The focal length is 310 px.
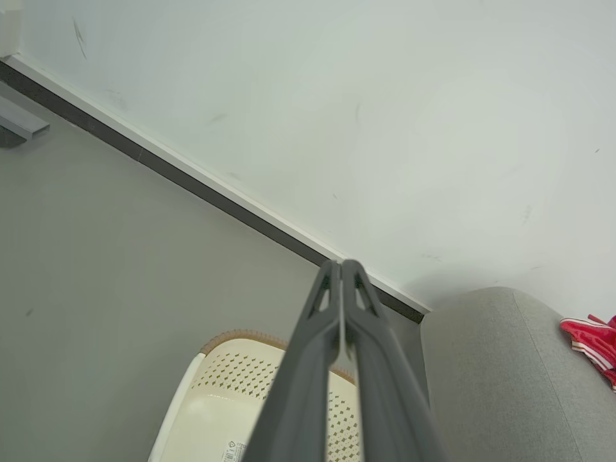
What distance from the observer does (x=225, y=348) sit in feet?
1.384

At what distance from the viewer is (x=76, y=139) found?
66.7 cm

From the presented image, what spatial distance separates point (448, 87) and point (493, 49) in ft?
0.282

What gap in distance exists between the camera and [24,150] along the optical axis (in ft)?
1.934

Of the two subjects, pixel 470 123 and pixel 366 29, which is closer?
pixel 366 29

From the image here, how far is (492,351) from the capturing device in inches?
20.95

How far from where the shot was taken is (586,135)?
54.0 cm

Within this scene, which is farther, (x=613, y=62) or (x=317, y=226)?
(x=317, y=226)

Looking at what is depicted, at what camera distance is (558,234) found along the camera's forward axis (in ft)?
2.195

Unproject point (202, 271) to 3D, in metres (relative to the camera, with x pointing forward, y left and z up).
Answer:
(0.637, 0.208, -0.080)

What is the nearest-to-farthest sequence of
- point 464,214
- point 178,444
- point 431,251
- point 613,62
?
point 178,444 < point 613,62 < point 464,214 < point 431,251

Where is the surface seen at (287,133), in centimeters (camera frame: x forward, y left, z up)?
(63.4, 3.9, 19.2)

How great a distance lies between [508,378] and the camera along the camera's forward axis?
0.483 metres

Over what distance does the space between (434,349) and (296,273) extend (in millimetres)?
360

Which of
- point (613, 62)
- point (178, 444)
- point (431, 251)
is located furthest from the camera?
point (431, 251)

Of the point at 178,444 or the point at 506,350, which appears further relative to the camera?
the point at 506,350

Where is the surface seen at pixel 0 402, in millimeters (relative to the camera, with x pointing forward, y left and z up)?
(365, 360, -200)

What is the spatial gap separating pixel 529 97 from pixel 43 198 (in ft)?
2.809

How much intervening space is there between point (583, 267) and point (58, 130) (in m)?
1.218

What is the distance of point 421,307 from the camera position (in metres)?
0.865

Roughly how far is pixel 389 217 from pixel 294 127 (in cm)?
28.8

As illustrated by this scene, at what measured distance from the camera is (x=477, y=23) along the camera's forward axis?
1.563ft

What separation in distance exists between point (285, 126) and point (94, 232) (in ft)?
1.287
